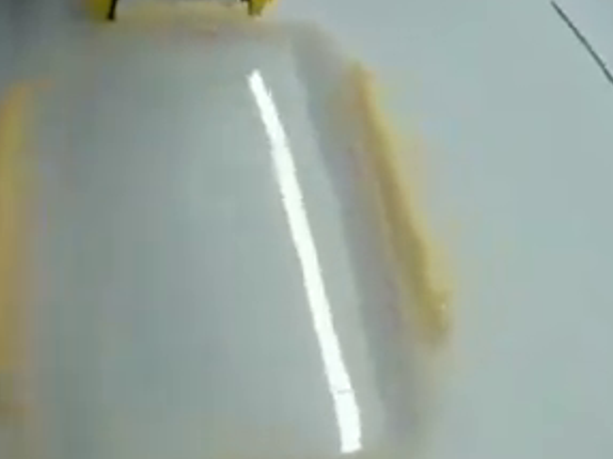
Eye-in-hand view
3D distance between pixel (603, 346) and pixel (291, 77) (millimetres):
189
d(pixel (193, 419), pixel (426, 282)) (millimetres):
95
measured depth of pixel (426, 282) (millimetres):
161
range to pixel (193, 419) (millimetres):
118
